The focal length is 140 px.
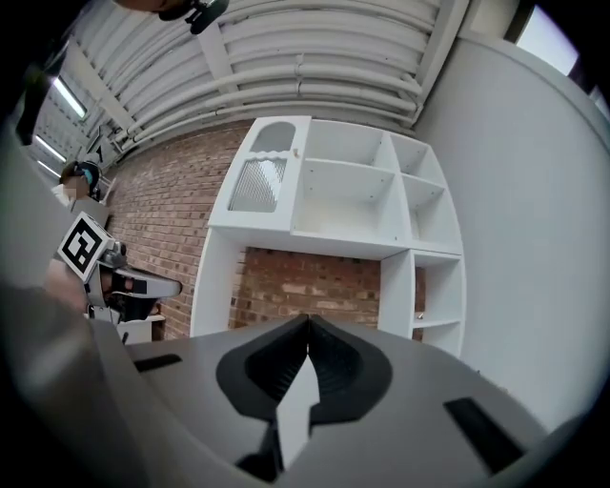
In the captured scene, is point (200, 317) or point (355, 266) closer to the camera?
point (200, 317)

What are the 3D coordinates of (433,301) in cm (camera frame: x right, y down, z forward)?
(58.4, 27.1, 51.4)

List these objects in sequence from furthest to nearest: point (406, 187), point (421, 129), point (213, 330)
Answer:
point (421, 129), point (406, 187), point (213, 330)

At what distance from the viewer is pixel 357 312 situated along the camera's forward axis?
2.113 ft

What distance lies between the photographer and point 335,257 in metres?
0.72

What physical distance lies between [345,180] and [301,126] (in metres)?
0.34

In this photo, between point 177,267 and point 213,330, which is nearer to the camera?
point 213,330

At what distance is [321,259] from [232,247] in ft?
1.41

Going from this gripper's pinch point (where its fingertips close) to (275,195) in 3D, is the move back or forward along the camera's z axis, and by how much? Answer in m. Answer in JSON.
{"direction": "forward", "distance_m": 0.357}

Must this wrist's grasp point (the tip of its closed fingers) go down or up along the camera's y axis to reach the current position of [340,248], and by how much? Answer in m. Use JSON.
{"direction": "up", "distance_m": 0.035}

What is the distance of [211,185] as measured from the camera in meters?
0.87

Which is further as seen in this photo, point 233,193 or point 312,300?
point 312,300

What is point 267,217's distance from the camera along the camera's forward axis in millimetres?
437

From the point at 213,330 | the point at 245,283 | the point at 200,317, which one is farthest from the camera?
the point at 245,283

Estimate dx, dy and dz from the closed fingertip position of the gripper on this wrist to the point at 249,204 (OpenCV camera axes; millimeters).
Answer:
(-190, -185, 351)

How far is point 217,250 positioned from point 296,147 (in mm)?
515

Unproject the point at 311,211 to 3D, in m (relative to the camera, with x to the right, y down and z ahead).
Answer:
(0.019, -0.164, 0.716)

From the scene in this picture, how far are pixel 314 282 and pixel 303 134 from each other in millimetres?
689

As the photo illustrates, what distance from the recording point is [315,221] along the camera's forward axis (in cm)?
70.1

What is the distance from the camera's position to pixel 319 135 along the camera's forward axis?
673 millimetres

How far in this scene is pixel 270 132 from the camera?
569mm

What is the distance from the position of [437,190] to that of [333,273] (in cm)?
66.0

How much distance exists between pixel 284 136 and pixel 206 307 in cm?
76.5

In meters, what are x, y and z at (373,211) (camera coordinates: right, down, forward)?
(0.347, -0.171, 0.711)

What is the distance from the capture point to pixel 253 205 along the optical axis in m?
0.46

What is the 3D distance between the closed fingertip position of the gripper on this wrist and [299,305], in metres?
0.61

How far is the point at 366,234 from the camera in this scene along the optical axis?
67.7 centimetres
